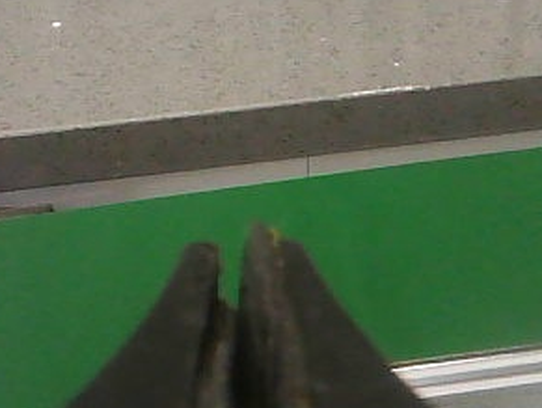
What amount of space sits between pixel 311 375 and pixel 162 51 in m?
0.562

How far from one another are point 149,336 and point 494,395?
36.4 centimetres

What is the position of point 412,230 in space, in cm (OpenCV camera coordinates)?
(7.5, 1.3, 49.1)

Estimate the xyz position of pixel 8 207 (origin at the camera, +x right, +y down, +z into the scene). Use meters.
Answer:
(-0.154, 0.002, 0.535)

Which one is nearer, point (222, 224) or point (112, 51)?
point (222, 224)

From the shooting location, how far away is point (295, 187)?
1.727ft

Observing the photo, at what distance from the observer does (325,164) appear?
1.928 feet

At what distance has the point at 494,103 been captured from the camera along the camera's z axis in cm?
57.7

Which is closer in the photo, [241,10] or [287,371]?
[287,371]

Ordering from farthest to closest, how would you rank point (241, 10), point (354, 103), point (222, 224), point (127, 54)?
point (241, 10) > point (127, 54) > point (354, 103) > point (222, 224)

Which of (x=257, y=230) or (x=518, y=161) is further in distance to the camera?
(x=518, y=161)

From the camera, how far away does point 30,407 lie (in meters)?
0.412

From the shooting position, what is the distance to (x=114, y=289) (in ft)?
1.539

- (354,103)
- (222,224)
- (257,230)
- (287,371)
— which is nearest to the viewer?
(287,371)

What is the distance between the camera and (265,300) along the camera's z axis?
0.345 feet

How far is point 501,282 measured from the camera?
1.499 ft

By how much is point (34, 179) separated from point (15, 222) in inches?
2.25

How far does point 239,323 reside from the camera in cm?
12.2

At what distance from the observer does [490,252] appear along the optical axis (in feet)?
1.557

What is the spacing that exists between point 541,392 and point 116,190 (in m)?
0.279

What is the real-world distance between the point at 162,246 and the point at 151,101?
11.8 centimetres

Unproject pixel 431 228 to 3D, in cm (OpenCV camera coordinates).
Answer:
(8.5, 1.2, 49.2)
